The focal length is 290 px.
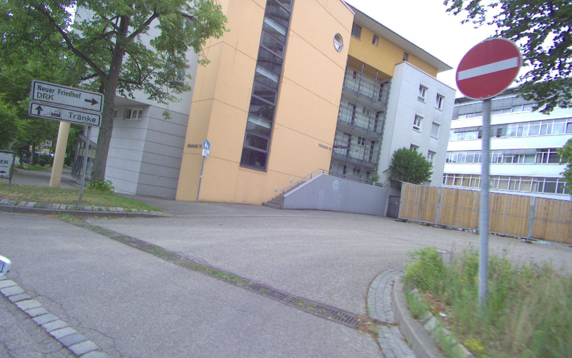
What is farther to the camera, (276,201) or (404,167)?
(404,167)

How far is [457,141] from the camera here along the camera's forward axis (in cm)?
4644

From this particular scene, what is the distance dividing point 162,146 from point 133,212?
954 cm

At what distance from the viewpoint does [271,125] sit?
1745 centimetres

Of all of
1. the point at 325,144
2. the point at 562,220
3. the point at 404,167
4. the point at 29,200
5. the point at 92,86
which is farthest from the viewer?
the point at 404,167

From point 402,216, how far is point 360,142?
13489mm

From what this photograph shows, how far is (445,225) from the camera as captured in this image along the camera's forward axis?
15904 mm

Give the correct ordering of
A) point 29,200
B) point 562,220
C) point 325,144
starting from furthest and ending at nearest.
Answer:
1. point 325,144
2. point 562,220
3. point 29,200

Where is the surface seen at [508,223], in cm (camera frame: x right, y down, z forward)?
(1102, 177, 1465)

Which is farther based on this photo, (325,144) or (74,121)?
(325,144)

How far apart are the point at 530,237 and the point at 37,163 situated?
157 feet

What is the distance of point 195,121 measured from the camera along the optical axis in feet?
50.3

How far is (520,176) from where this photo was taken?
126 feet

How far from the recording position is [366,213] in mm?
20756

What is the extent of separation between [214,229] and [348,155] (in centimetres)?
1889

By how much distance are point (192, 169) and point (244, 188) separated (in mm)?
2921

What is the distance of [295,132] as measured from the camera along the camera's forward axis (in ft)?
61.2

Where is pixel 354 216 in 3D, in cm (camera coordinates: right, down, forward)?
(382, 163, 1684)

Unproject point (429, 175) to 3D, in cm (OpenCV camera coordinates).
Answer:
(1181, -89, 2445)

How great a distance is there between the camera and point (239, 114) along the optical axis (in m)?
15.4

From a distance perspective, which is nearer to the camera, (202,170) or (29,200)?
(29,200)

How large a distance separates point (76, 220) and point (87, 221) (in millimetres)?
292

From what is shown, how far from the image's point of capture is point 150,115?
1632 centimetres
